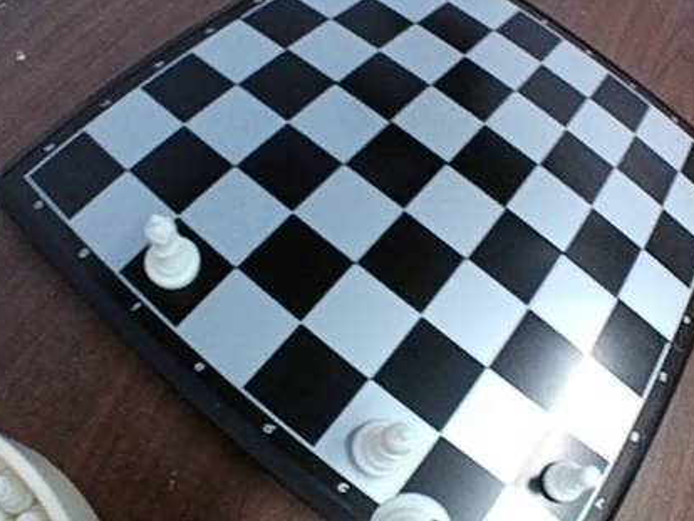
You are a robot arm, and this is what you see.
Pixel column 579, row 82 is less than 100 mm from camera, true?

No.

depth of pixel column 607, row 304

220 mm.

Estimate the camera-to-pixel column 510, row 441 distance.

191 mm.

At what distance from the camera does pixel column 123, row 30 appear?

268 mm.

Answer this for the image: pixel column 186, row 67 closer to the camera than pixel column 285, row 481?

No.

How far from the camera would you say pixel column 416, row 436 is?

186 mm.

